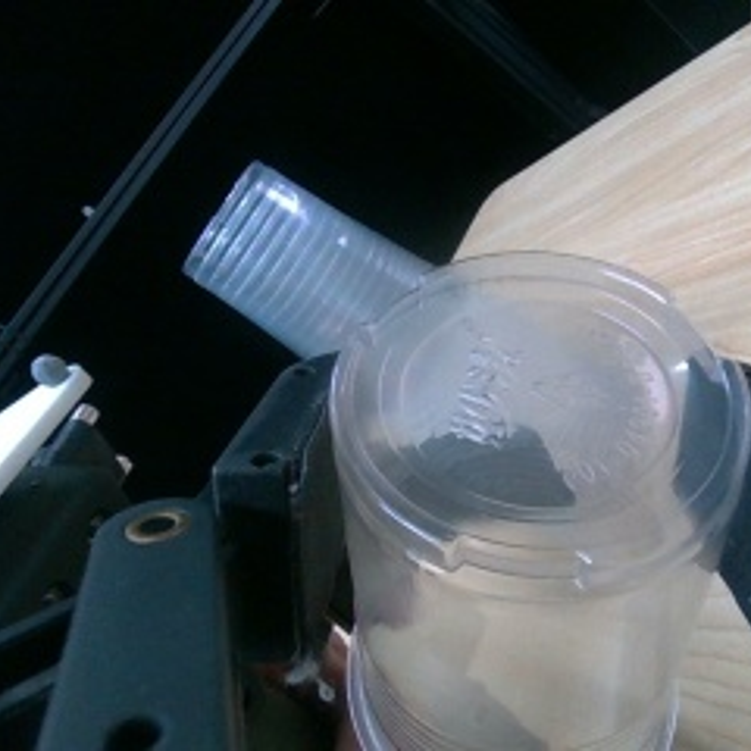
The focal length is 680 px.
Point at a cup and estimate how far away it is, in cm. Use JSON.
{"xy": [542, 411], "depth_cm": 8.8}
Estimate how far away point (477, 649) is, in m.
0.084
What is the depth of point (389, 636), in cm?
9.2
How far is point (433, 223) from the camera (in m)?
1.464
